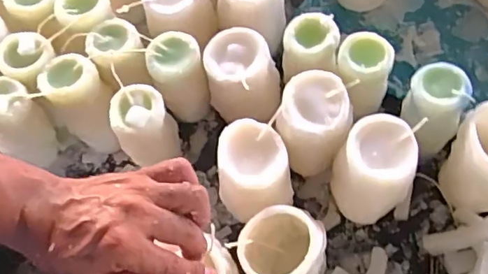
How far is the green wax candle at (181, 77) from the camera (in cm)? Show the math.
Opposite edges: (169, 31), (190, 123)
True span ≈ 9.7 cm
Span in pixels = √((190 − 169)² + (123 − 31)²) = 94 px
Focal length ≈ 530 px
Distance from the camera = focal length × true span / span in pixels = 530 × 9.7 / 94 = 54.7 cm
